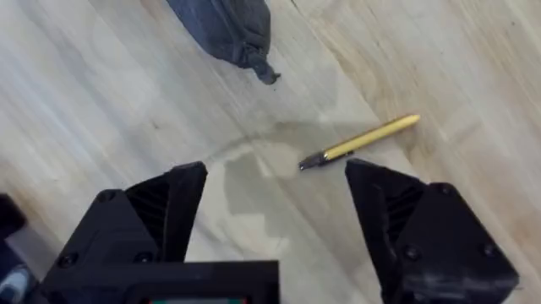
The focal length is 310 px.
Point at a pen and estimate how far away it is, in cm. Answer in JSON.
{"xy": [363, 138], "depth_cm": 34.9}
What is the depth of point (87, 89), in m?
0.358
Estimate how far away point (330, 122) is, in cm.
35.5
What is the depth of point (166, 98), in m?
0.357
